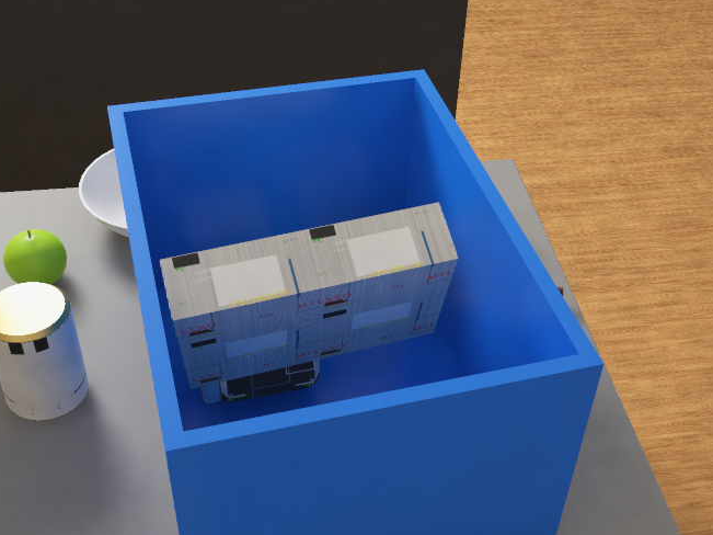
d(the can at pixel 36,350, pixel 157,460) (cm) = 14.2
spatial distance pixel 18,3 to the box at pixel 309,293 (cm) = 81.3
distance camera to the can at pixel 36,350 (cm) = 86.1
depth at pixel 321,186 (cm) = 102.1
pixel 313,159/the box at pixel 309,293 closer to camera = box at pixel 309,293
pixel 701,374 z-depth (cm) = 211.3
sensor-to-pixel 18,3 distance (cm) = 135.6
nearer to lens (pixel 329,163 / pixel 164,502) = pixel 164,502
